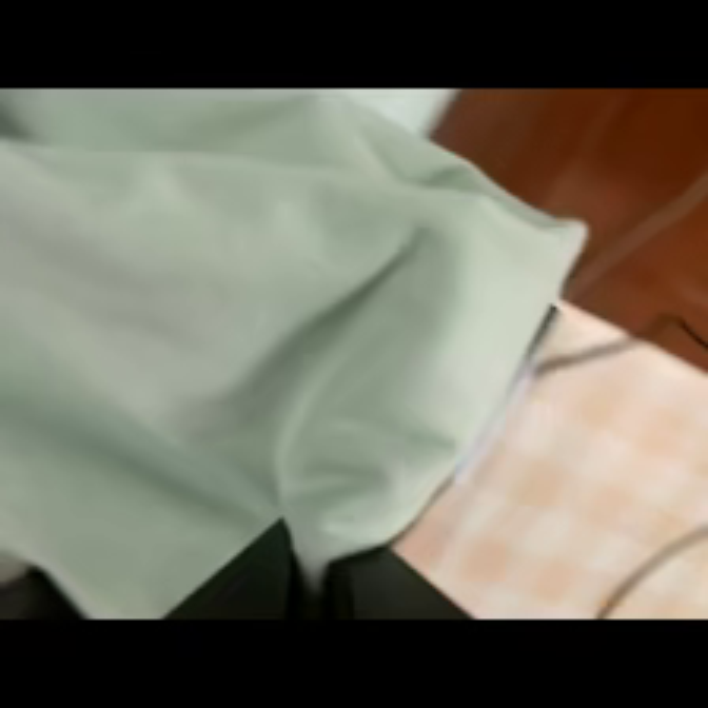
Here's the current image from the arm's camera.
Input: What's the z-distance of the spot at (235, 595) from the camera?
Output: Roughly 13.9 cm from the viewpoint.
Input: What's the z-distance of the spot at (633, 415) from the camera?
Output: Roughly 54.1 cm from the viewpoint.
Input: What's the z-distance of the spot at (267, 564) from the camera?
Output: Roughly 15.7 cm from the viewpoint.
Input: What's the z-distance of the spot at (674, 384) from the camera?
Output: Roughly 54.3 cm from the viewpoint.
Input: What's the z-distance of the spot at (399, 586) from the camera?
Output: Roughly 14.5 cm from the viewpoint.
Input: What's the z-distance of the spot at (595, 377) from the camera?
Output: Roughly 51.4 cm from the viewpoint.
